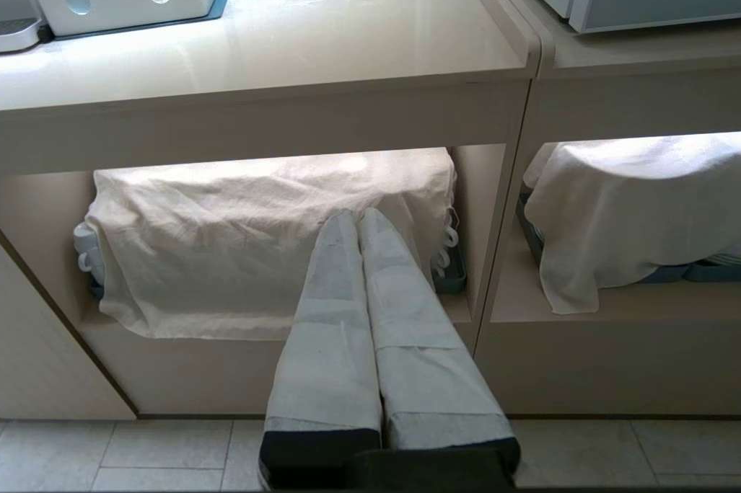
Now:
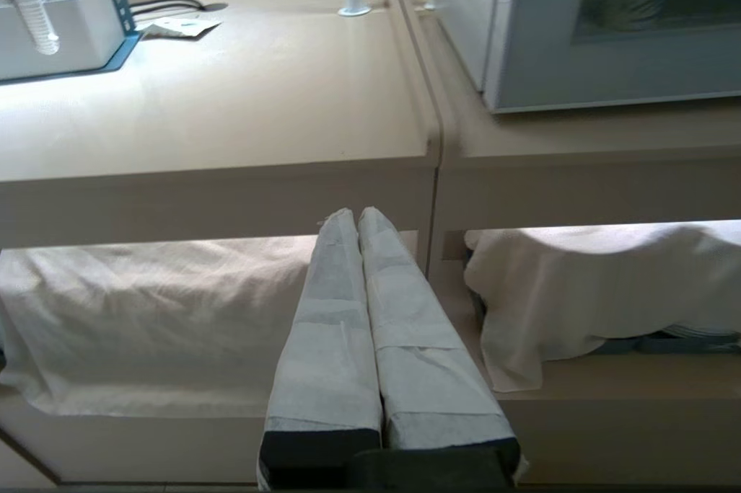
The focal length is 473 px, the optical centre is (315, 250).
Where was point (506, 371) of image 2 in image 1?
[564, 297]
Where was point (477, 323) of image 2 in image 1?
[534, 258]
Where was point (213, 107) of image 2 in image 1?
[320, 41]
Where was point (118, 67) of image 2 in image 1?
[219, 15]
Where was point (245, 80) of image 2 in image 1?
[342, 21]
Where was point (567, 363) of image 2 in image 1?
[620, 290]
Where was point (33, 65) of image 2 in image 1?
[144, 14]
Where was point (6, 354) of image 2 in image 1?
[105, 285]
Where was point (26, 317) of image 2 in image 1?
[125, 249]
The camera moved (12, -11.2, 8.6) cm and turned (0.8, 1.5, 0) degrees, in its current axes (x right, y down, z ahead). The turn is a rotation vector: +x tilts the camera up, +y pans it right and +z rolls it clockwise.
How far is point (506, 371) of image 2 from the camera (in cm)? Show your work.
In image 1: (564, 297)
Lens distortion: small
With the camera's turn undone = (564, 297) rotated by (-0.8, -1.5, 0) degrees = (549, 303)
Parallax in y = 303 - 371 = -68 px
Pixels from centre = 303 - 250 = 53 px
Depth = (focal length · move down - pixels from centre · move ahead) / parallax = (473 · (-11.2) - 53 · 8.6) / (-68) = (-5297.6 - 455.8) / (-68) = -5753.4 / (-68) = 84.6 cm
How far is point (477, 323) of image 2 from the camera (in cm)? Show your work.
In image 1: (534, 258)
Lens distortion: small
With the camera's turn undone = (534, 258) rotated by (-0.8, -1.5, 0) degrees = (519, 264)
Parallax in y = 264 - 323 = -59 px
Pixels from centre = 264 - 250 = 14 px
Depth = (focal length · move down - pixels from centre · move ahead) / parallax = (473 · (-11.2) - 14 · 8.6) / (-59) = (-5297.6 - 120.4) / (-59) = -5418 / (-59) = 91.8 cm
